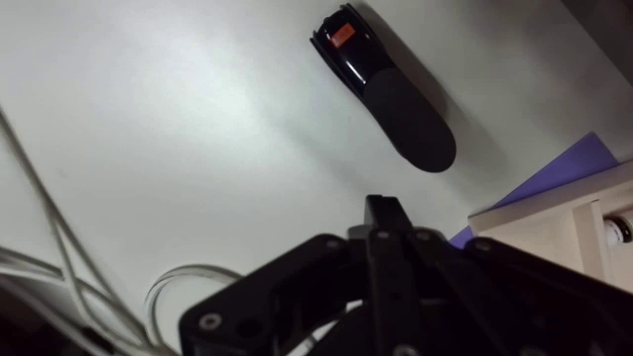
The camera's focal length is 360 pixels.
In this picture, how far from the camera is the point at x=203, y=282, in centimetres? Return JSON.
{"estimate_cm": 34.8}

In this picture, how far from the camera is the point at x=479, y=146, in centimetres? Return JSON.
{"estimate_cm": 29.3}

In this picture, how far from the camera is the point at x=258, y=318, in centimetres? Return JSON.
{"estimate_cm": 8.8}

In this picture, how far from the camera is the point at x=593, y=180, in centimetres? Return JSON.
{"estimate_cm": 29.6}

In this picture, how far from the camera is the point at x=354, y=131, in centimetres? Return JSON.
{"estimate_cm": 28.9}

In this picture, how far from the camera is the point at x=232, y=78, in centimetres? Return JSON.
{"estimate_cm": 27.4}

